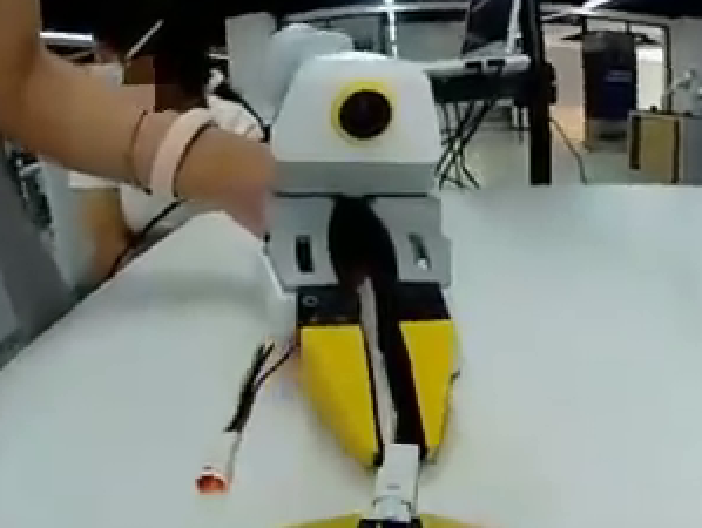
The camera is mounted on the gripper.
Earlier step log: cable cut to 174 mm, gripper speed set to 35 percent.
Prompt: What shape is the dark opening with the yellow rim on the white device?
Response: It is round, like a circle.

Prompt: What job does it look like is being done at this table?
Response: Handling small cable connectors

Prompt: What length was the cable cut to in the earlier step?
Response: 174 mm

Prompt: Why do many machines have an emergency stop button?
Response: It lets someone halt the machine quickly if something goes wrong.

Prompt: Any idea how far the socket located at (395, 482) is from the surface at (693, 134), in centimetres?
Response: Roughly 486.1 centimeters in a straight line.

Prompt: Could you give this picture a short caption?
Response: A gripper with yellow-and-black jaws faces the camera over a white table, with a person's arm reaching in.

